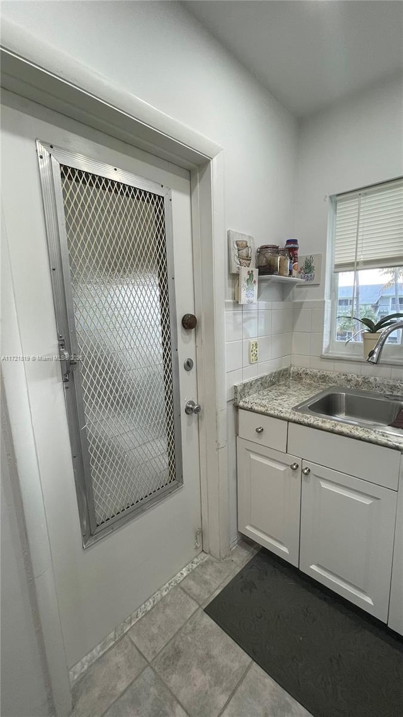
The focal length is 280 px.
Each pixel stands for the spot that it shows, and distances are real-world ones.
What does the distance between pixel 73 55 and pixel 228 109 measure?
71 cm

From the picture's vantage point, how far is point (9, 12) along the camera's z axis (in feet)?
2.24

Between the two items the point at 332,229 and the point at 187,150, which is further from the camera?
the point at 332,229

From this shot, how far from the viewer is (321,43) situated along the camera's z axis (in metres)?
1.18

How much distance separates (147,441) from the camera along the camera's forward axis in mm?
1215

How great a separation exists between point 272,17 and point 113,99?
2.57 ft

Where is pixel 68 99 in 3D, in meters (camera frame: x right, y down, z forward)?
(-0.39, -0.76, 0.83)

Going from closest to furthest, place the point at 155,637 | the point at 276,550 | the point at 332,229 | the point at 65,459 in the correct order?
the point at 65,459 < the point at 155,637 < the point at 276,550 < the point at 332,229

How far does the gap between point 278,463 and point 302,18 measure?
1851 millimetres

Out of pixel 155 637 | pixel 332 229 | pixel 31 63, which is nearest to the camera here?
pixel 31 63

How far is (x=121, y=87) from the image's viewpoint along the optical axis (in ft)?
2.87

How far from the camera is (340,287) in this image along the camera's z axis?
5.72 feet

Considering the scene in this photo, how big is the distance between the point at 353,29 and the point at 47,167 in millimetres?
1346

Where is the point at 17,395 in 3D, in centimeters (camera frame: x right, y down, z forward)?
(-49, 10, 74)

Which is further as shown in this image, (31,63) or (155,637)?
(155,637)

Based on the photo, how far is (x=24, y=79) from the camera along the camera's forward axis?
744 mm

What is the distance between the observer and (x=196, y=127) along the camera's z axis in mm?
1138

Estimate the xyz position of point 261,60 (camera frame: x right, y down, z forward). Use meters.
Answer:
(0.27, -1.35, 1.27)

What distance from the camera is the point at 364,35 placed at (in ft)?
3.79

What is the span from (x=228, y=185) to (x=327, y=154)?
771 millimetres

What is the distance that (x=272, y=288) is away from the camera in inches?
65.9

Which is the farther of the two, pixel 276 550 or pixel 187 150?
pixel 276 550

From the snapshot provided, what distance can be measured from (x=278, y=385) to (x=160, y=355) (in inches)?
34.1
